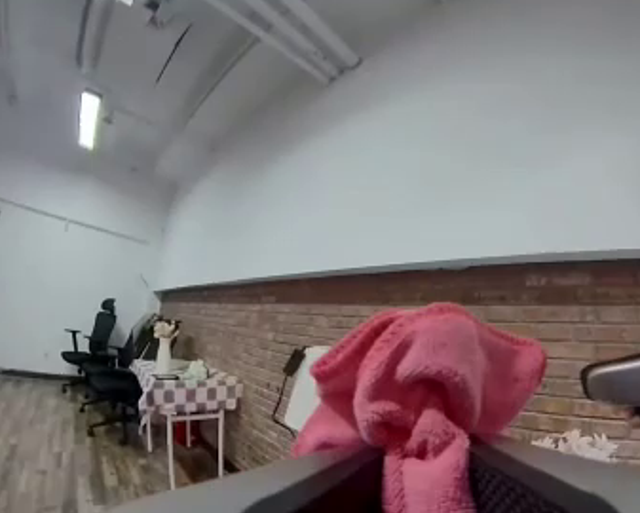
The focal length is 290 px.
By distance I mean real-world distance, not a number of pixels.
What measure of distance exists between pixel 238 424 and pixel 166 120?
319.3 centimetres

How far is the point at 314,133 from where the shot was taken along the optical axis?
1771 millimetres

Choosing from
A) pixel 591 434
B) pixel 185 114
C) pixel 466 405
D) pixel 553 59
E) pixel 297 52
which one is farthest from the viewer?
pixel 185 114

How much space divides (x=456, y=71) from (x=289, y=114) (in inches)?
52.27

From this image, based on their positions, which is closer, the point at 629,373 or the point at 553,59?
the point at 629,373

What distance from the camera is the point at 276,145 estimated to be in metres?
2.121

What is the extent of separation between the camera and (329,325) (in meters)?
1.408

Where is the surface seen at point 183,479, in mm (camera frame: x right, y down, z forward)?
(-1010, 1410, 1582)

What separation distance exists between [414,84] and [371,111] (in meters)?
0.261

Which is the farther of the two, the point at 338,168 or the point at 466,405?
the point at 338,168

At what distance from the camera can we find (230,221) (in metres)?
2.326

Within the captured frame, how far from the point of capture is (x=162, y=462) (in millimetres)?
1757

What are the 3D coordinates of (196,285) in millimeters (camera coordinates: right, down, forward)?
(-1123, 242, 2629)

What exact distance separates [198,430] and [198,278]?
1.299 meters

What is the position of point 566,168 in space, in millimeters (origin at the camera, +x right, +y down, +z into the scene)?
(724, -307, 662)

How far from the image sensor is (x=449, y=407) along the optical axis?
84 mm

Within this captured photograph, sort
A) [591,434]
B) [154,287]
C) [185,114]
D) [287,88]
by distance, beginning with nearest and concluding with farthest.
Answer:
[591,434], [287,88], [185,114], [154,287]

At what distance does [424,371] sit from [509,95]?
3.990 ft

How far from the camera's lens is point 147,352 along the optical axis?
2778 millimetres

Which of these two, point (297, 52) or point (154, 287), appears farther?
point (154, 287)

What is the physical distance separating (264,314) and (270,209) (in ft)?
2.175

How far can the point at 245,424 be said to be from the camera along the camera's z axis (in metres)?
1.743

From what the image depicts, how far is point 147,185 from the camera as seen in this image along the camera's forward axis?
407.6 cm
